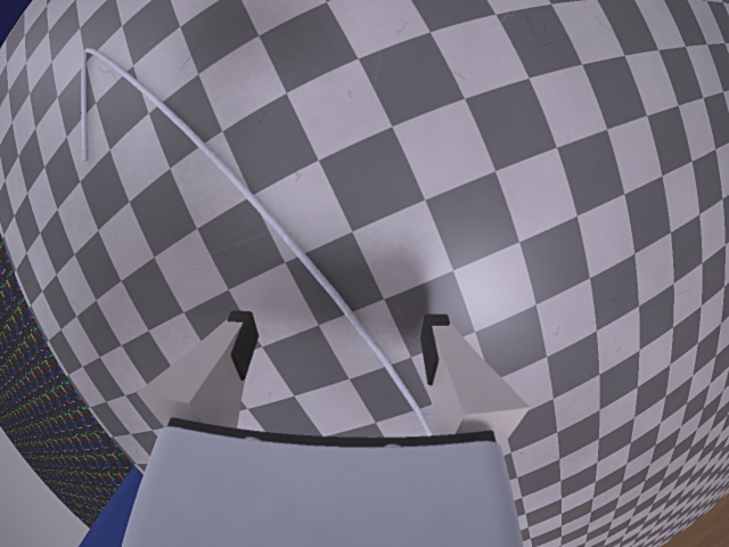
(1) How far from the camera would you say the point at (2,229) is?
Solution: 0.136 m
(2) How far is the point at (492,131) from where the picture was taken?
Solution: 0.111 m
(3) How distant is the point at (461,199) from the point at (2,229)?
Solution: 0.319 m
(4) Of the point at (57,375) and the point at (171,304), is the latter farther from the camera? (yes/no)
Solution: No
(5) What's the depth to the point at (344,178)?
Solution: 0.120 m
